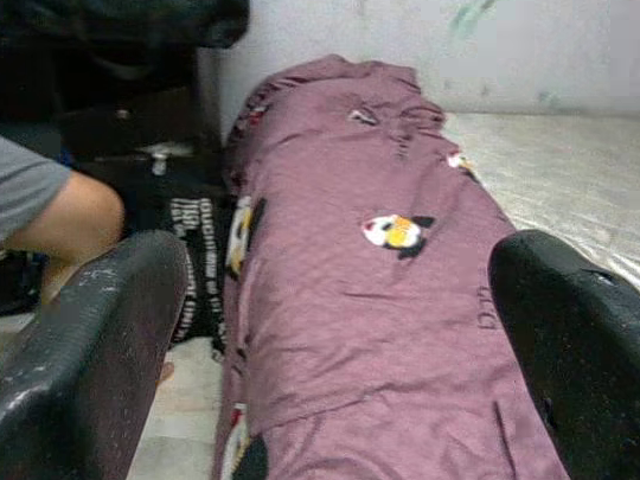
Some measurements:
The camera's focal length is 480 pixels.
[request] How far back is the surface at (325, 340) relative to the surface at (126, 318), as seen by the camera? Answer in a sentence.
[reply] Measured from the camera, the surface at (325, 340) sits behind the surface at (126, 318) by 51.7 cm.
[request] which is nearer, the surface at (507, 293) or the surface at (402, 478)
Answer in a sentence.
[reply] In the depth comparison of the surface at (507, 293) and the surface at (402, 478), the closer one is the surface at (507, 293).
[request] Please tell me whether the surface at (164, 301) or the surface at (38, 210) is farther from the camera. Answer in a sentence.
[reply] Between the surface at (164, 301) and the surface at (38, 210), the more distant from the lens is the surface at (38, 210).
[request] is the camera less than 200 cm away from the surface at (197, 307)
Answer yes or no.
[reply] yes
